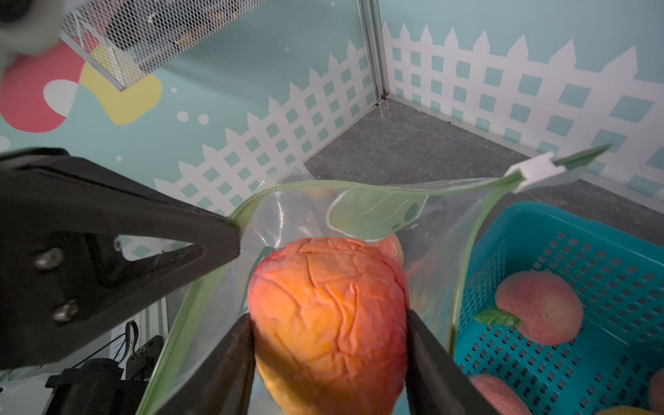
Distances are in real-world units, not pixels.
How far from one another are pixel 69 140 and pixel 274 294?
1.772 ft

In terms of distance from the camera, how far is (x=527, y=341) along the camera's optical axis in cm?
27.6

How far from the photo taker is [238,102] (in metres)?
0.510

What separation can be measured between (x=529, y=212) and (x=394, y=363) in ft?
0.917

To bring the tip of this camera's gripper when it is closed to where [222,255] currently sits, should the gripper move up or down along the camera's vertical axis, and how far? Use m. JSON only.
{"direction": "up", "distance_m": 0.025}

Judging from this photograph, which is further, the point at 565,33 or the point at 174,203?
the point at 565,33

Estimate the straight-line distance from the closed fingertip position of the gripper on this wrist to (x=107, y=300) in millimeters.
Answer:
94

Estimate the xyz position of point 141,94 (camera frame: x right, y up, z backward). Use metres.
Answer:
(-0.333, 0.177, -0.416)

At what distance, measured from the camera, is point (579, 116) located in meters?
0.354

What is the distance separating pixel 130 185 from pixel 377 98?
2.278 ft

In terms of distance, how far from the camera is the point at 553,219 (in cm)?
25.0

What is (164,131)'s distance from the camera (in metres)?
0.463

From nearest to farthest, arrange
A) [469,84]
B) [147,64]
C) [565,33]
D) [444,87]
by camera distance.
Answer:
[147,64]
[565,33]
[469,84]
[444,87]

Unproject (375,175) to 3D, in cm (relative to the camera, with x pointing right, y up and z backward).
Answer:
(10.3, 5.1, -49.9)

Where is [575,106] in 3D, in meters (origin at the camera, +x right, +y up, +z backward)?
(0.376, 0.133, -0.351)

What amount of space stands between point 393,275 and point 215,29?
0.369 metres

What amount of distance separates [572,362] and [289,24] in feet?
2.158

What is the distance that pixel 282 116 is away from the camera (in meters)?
0.580

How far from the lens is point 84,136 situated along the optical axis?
0.403m

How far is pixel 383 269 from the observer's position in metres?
0.087

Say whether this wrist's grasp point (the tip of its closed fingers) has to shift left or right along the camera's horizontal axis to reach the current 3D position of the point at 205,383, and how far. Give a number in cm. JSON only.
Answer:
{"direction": "left", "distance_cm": 3.0}

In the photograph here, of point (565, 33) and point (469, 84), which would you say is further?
point (469, 84)

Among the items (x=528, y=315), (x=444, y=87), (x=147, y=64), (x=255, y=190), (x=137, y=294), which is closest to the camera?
(x=137, y=294)

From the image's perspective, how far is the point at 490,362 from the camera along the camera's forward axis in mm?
278

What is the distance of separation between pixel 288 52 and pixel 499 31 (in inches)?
15.43

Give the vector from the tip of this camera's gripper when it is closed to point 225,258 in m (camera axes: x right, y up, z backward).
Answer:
(-0.052, 0.023, -0.023)

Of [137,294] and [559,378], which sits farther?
[559,378]
